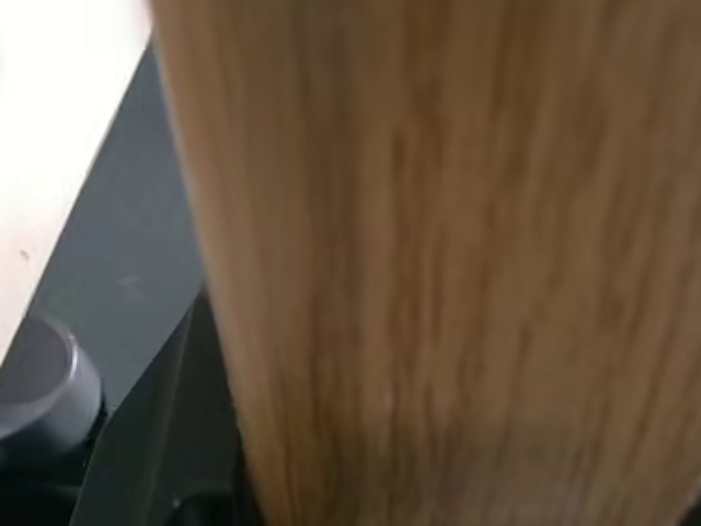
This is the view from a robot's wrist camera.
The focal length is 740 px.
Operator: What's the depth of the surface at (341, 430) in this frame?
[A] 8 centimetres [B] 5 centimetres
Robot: [B]
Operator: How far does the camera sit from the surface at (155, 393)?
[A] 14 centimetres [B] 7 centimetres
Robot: [B]
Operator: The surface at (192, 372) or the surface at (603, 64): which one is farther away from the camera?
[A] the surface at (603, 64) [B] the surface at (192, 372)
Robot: [B]
